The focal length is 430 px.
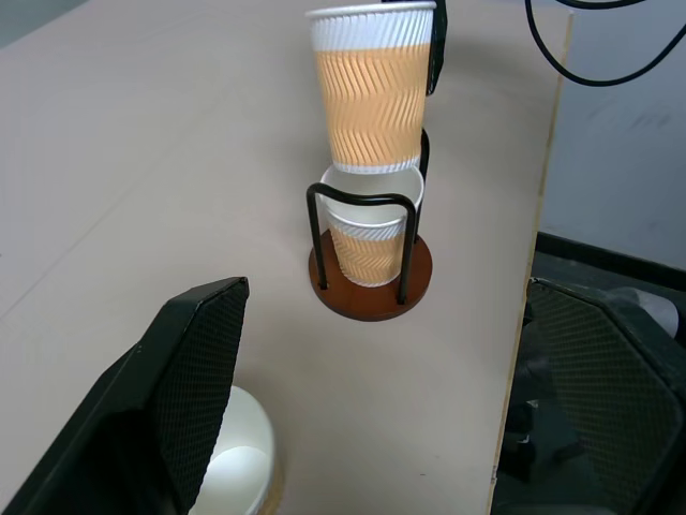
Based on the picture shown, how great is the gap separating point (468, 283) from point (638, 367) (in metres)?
0.289

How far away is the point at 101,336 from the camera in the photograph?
0.340 m

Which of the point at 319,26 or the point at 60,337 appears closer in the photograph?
the point at 319,26

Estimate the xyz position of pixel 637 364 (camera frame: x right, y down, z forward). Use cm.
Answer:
(4.7, 1.7, 6.6)

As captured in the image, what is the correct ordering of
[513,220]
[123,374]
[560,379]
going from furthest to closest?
[513,220]
[560,379]
[123,374]

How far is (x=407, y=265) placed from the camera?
0.964 ft

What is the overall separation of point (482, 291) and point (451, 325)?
42mm

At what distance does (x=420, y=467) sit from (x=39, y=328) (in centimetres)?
32.2

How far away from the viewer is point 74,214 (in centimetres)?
42.4

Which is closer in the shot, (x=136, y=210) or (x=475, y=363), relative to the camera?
(x=475, y=363)

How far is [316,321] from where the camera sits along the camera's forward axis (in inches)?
13.27

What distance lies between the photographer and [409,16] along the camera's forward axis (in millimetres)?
200

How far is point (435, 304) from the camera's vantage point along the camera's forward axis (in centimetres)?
34.0

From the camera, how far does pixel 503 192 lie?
40.7cm

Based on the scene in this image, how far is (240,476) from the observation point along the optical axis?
268 mm

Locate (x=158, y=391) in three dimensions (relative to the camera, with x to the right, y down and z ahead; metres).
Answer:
(-0.027, 0.019, 0.061)

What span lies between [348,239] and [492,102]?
12.10 inches

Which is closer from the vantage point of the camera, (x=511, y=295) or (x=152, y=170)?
(x=511, y=295)

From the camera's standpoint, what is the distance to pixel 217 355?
8.3cm

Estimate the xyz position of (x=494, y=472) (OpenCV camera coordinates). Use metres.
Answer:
(0.097, 0.137, 0.269)

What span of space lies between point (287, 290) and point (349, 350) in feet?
0.248

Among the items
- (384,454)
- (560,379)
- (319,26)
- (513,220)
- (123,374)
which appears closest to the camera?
(123,374)

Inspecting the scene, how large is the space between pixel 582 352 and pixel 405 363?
0.238m
